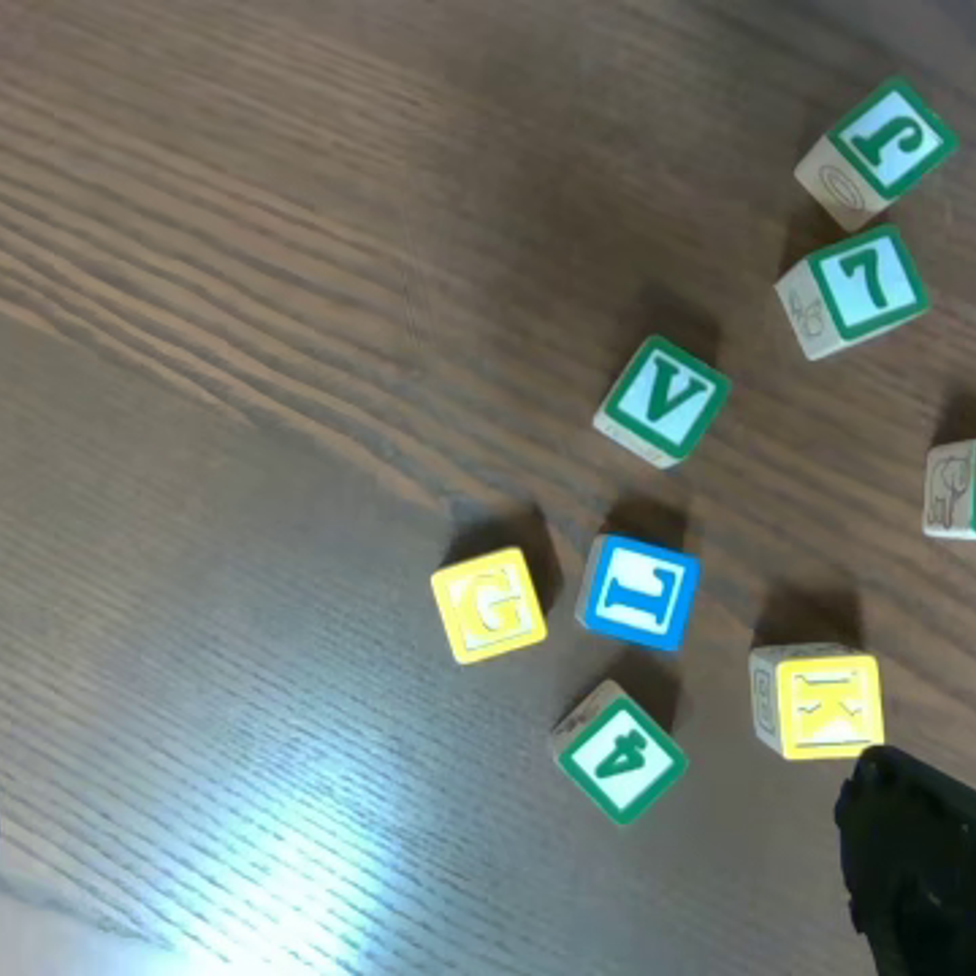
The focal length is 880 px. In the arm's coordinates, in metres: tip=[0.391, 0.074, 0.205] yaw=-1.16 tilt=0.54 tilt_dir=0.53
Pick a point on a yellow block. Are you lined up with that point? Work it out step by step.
Yellow block: at (483, 586)
Where the gripper would land: (443, 641)
Offset right in the image ≈ 0.013 m
Offset up in the image ≈ 0.017 m
Image right, in the arm's axes = (cos(yaw), sin(yaw)) = (cos(-1.16), sin(-1.16)) = (0.399, -0.917)
Image up, in the arm's axes = (-sin(yaw), cos(yaw)) = (0.917, 0.399)
Move = offset right × image right + offset up × image up = 0.013 × (0.399, -0.917) + 0.017 × (0.917, 0.399) = (0.021, -0.005) m
New position = tip + move = (0.391, 0.074) + (0.021, -0.005) = (0.412, 0.069) m
Length of the move = √(0.021² + (-0.005)²) = 0.022 m
Lined up (within 0.02 m)? 0.022 ≥ 0.02, so no
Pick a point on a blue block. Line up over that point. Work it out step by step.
Blue block: at (638, 581)
Where the gripper would land: (443, 641)
Offset right in the image ≈ 0.061 m
Offset up in the image ≈ 0.019 m
Image right, in the arm's axes = (cos(yaw), sin(yaw)) = (cos(-1.16), sin(-1.16)) = (0.399, -0.917)
Image up, in the arm's axes = (-sin(yaw), cos(yaw)) = (0.917, 0.399)
Move = offset right × image right + offset up × image up = 0.061 × (0.399, -0.917) + 0.019 × (0.917, 0.399) = (0.042, -0.048) m
New position = tip + move = (0.391, 0.074) + (0.042, -0.048) = (0.433, 0.026) m
Length of the move = √(0.042² + (-0.048)²) = 0.064 m
Lined up before the move (within 0.02 m)? 0.064 ≥ 0.02, so no
